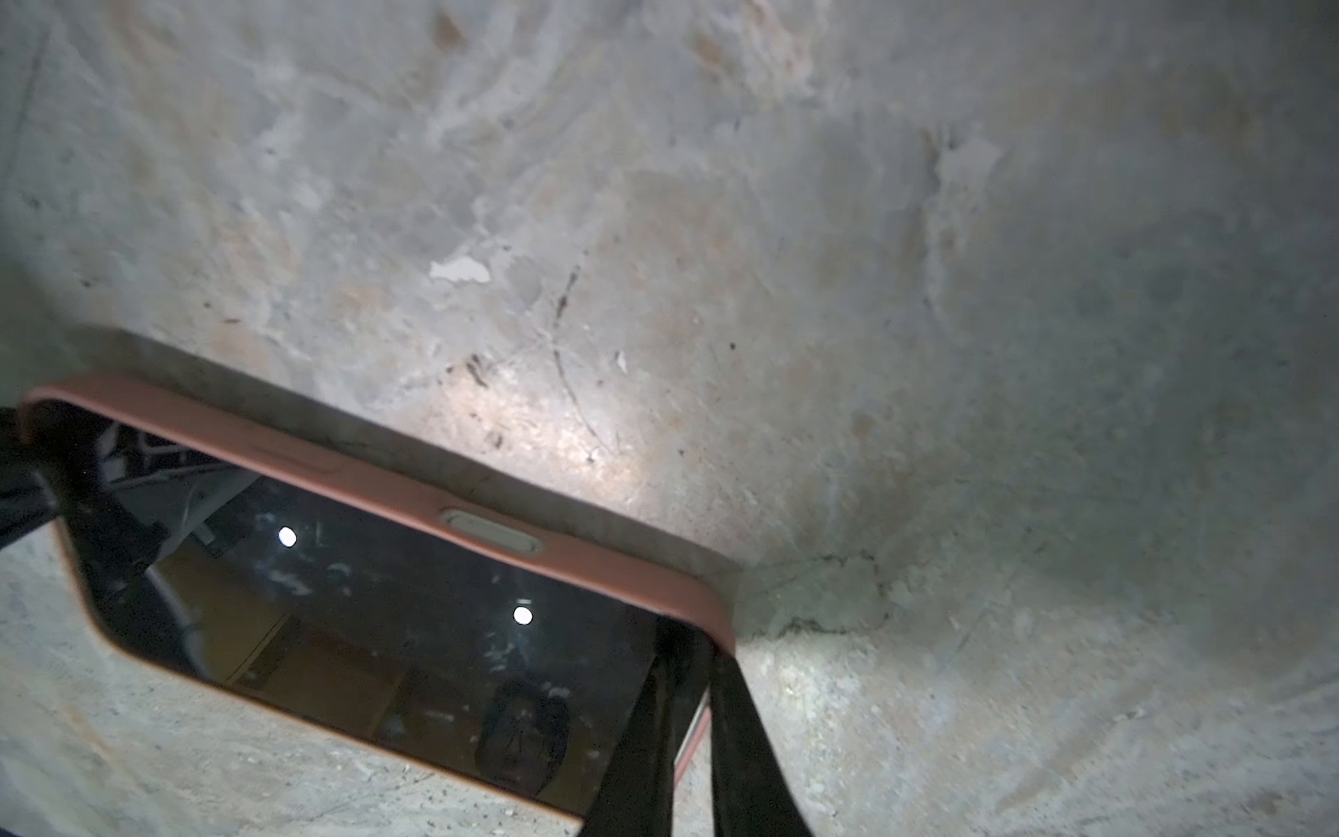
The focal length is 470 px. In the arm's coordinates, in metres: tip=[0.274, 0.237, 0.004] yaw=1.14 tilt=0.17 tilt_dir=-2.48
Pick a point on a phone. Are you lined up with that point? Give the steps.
Phone: at (448, 632)
Going straight down, the gripper lands at: (688, 649)
Gap right in the image ≈ -0.057 m
Gap up in the image ≈ -0.005 m, ignoring height (the point only appears above the landing spot because of the viewpoint)
Image right, in the arm's axes = (cos(yaw), sin(yaw)) = (cos(1.14), sin(1.14)) = (0.418, 0.909)
Image up, in the arm's axes = (-sin(yaw), cos(yaw)) = (-0.909, 0.418)
Move = gap right · image right + gap up · image up = -0.057 · (0.418, 0.909) + (-0.005) · (-0.909, 0.418) = (-0.019, -0.054) m
Goal = tip + move = (0.274, 0.237) + (-0.019, -0.054) = (0.255, 0.183) m
Distance to move = √((-0.019)² + (-0.054)²) = 0.057 m
Lined up (within 0.02 m)? 0.057 ≥ 0.02, so no
